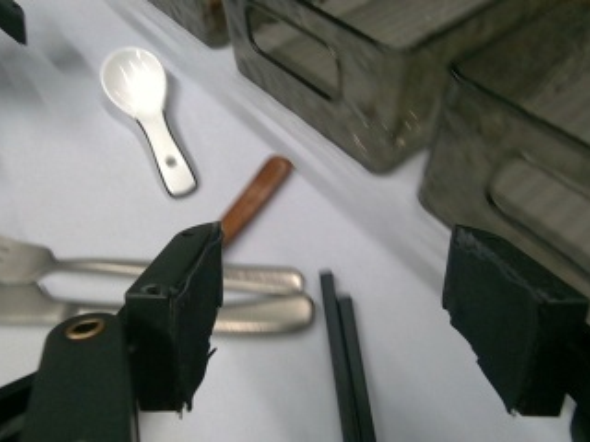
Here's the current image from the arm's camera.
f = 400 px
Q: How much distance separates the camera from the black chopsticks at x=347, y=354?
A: Around 164mm
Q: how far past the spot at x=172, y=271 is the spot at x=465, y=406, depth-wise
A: Around 77mm
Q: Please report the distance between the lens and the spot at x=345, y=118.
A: Around 214mm
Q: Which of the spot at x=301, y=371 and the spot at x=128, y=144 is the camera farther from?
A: The spot at x=128, y=144
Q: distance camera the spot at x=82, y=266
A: Around 199mm
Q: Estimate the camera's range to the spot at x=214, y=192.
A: Around 225mm
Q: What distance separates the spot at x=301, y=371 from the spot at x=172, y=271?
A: Around 106mm
